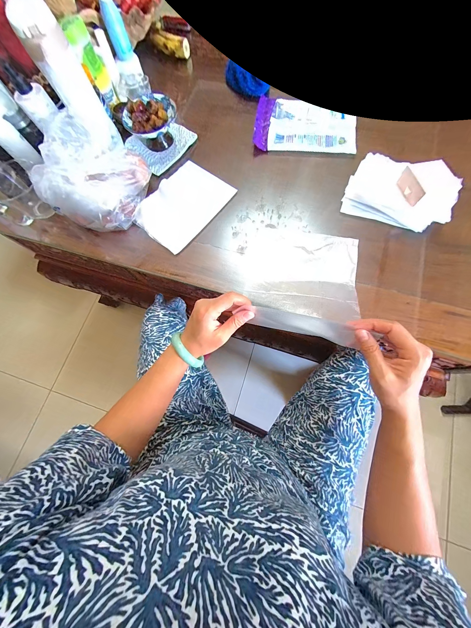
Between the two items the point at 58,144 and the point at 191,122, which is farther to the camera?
the point at 191,122

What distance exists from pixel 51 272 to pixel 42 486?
73.5 centimetres

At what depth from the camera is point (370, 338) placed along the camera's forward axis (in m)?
0.287

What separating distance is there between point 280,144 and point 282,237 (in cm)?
24.8

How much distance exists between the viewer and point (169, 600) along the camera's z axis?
0.148 meters

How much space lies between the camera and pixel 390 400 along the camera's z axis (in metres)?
0.277

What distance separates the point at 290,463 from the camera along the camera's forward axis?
0.439m

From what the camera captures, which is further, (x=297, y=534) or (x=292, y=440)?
(x=292, y=440)

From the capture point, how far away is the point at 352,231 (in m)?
0.458

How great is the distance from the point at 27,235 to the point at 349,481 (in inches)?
33.33

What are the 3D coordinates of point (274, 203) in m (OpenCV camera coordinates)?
(0.082, -0.235, 0.483)

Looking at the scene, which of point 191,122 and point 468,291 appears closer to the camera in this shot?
point 468,291

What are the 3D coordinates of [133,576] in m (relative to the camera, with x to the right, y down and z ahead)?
(-0.070, 0.180, 0.156)

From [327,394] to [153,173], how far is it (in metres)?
0.602

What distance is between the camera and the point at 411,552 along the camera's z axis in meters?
0.269

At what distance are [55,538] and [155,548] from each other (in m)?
0.074

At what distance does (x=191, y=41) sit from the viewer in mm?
691

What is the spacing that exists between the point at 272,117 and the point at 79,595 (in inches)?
30.53

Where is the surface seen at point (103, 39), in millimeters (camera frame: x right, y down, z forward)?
(-302, -631, 523)

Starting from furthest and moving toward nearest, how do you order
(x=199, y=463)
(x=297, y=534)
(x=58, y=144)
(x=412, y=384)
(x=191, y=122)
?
1. (x=191, y=122)
2. (x=58, y=144)
3. (x=199, y=463)
4. (x=412, y=384)
5. (x=297, y=534)

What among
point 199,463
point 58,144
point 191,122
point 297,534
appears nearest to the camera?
point 297,534

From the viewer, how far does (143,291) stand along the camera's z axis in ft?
2.267

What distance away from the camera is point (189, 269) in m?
0.460
